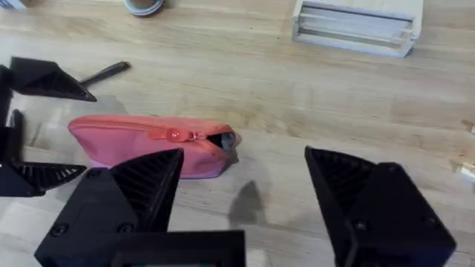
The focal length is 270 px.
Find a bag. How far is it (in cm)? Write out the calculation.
Pixel: (117, 137)
Edge pixels: (72, 133), (233, 153)
Span in the image = sqrt((233 - 72)^2 + (153 - 133)^2) = 162 px
True span: about 22.6 cm
Distance from the camera = focal length * true span / span in the image = 270 * 22.6 / 162 = 37.7 cm
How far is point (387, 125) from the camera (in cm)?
40.4
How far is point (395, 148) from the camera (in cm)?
39.2
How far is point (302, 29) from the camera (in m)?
0.45
